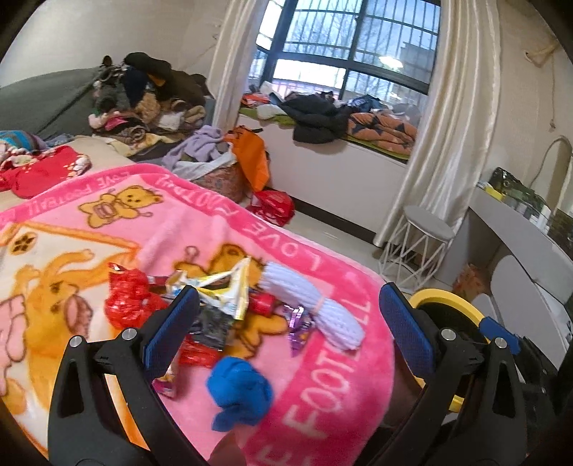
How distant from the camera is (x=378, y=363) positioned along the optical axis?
9.46 inches

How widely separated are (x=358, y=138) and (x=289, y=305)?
136.9 centimetres

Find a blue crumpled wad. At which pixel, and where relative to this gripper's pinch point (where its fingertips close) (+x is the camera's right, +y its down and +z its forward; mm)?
(240, 394), offset (-40, 109, 17)

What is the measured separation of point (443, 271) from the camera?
128.3 cm

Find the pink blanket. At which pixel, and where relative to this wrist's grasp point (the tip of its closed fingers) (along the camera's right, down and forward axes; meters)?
[186,229], offset (-0.186, -0.032, 0.253)

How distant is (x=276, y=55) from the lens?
1.993 metres

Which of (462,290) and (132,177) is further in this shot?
(462,290)

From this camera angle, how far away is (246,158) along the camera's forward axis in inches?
56.63

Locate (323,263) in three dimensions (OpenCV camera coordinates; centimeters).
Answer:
(6.8, 6.4, 39.9)

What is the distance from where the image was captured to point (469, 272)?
94.3 centimetres

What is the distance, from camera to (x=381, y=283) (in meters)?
0.408

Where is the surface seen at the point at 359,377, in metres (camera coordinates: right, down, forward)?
(0.090, 0.185, 0.217)

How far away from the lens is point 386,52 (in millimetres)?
1504

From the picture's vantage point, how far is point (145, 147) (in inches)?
48.99

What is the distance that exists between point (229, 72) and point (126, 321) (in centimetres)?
181.9

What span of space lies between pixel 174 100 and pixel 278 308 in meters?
1.635

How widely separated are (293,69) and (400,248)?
2.154 meters

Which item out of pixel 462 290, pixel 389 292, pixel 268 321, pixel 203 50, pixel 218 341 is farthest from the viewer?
pixel 203 50

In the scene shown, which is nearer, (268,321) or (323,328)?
(323,328)
